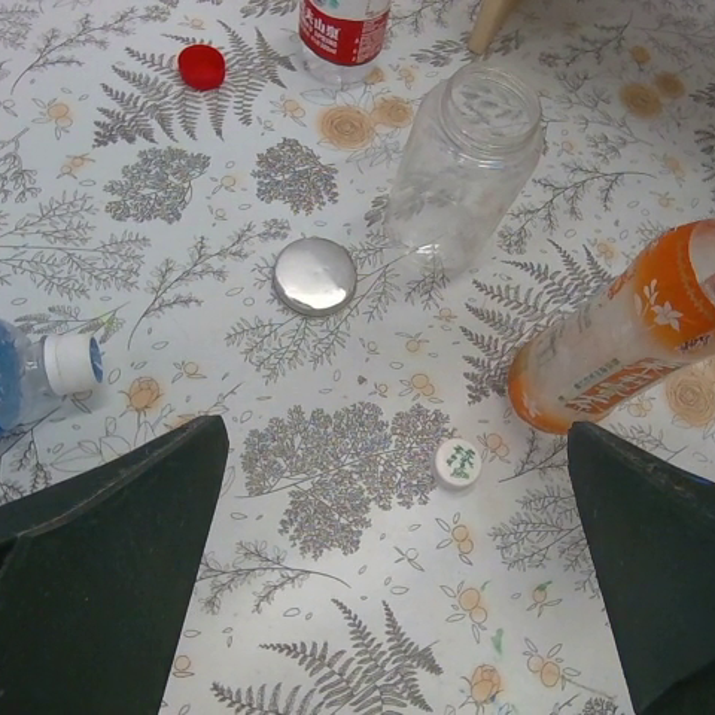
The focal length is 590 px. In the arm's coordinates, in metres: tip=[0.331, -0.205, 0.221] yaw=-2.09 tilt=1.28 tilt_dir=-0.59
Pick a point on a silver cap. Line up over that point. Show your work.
Silver cap: pixel (315, 271)
Spot straight below the gripper: (322, 529)
Error right in the picture ≈ -0.015 m
Error up in the picture ≈ 0.156 m
Picture right, in the arm's axes = (cos(yaw), sin(yaw)) = (cos(-2.09), sin(-2.09)) = (-0.496, -0.868)
Picture up, in the arm's axes = (-sin(yaw), cos(yaw)) = (0.868, -0.496)
Move = error right × picture right + error up × picture up = -0.015 × (-0.496, -0.868) + 0.156 × (0.868, -0.496) = (0.143, -0.064) m
Target = tip + move = (0.331, -0.205) + (0.143, -0.064) = (0.474, -0.269) m
Length of the move = √(0.143² + (-0.064)²) = 0.157 m
Lined up to begin with (within 0.02 m)? 0.157 ≥ 0.02, so no
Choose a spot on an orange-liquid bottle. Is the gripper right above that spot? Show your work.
Orange-liquid bottle: pixel (666, 316)
Spot straight below the gripper: (322, 529)
Error right in the picture ≈ 0.120 m
Error up in the picture ≈ 0.068 m
Picture right, in the arm's axes = (cos(yaw), sin(yaw)) = (cos(-2.09), sin(-2.09)) = (-0.496, -0.868)
Picture up, in the arm's axes = (-sin(yaw), cos(yaw)) = (0.868, -0.496)
Move = error right × picture right + error up × picture up = 0.120 × (-0.496, -0.868) + 0.068 × (0.868, -0.496) = (0.000, -0.138) m
Target = tip + move = (0.331, -0.205) + (0.000, -0.138) = (0.331, -0.343) m
Length of the move = √(0.000² + (-0.138)²) = 0.138 m
Lined up (within 0.02 m)? 0.138 ≥ 0.02, so no
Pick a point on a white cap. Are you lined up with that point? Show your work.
White cap: pixel (70, 356)
Spot straight below the gripper: (322, 529)
Error right in the picture ≈ -0.135 m
Error up in the picture ≈ 0.075 m
Picture right, in the arm's axes = (cos(yaw), sin(yaw)) = (cos(-2.09), sin(-2.09)) = (-0.496, -0.868)
Picture up, in the arm's axes = (-sin(yaw), cos(yaw)) = (0.868, -0.496)
Move = error right × picture right + error up × picture up = -0.135 × (-0.496, -0.868) + 0.075 × (0.868, -0.496) = (0.132, 0.080) m
Target = tip + move = (0.331, -0.205) + (0.132, 0.080) = (0.463, -0.125) m
Length of the move = √(0.132² + 0.080²) = 0.154 m
Lined up (within 0.02 m)? 0.154 ≥ 0.02, so no
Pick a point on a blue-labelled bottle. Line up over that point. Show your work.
Blue-labelled bottle: pixel (0, 380)
Spot straight below the gripper: (322, 529)
Error right in the picture ≈ -0.164 m
Error up in the picture ≈ 0.059 m
Picture right, in the arm's axes = (cos(yaw), sin(yaw)) = (cos(-2.09), sin(-2.09)) = (-0.496, -0.868)
Picture up, in the arm's axes = (-sin(yaw), cos(yaw)) = (0.868, -0.496)
Move = error right × picture right + error up × picture up = -0.164 × (-0.496, -0.868) + 0.059 × (0.868, -0.496) = (0.133, 0.113) m
Target = tip + move = (0.331, -0.205) + (0.133, 0.113) = (0.464, -0.092) m
Length of the move = √(0.133² + 0.113²) = 0.175 m
Lined up to begin with (within 0.02 m)? 0.175 ≥ 0.02, so no
